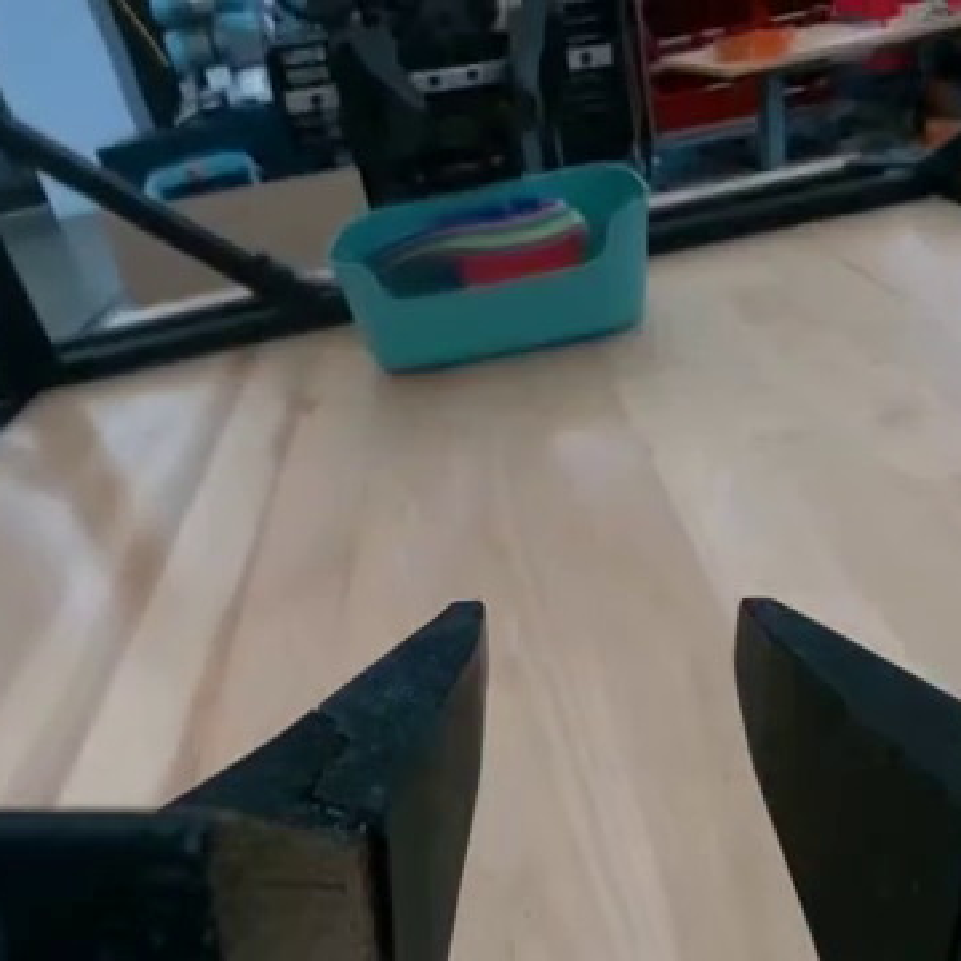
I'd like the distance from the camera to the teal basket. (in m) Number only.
0.514
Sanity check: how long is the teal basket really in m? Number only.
0.177
